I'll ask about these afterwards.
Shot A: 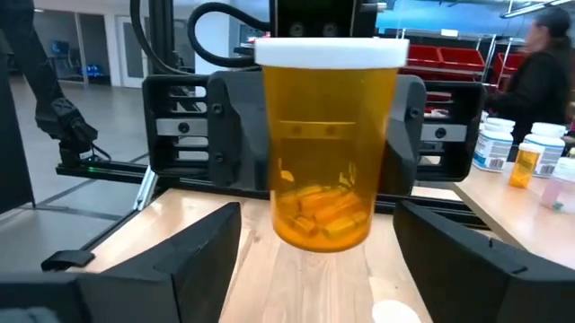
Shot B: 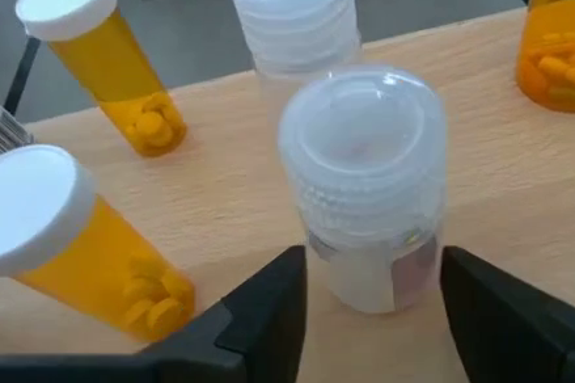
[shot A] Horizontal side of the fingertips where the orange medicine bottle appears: right
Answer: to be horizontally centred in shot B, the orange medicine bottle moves right.
